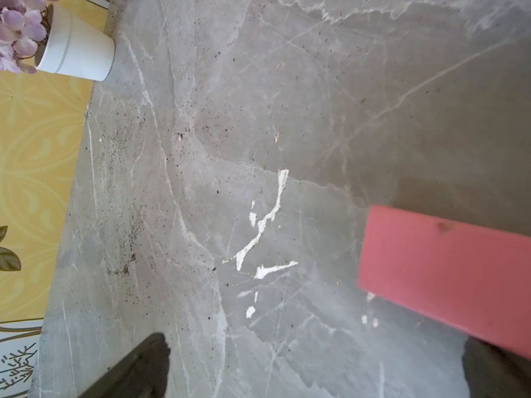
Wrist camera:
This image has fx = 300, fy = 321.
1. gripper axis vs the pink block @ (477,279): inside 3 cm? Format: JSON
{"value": false}
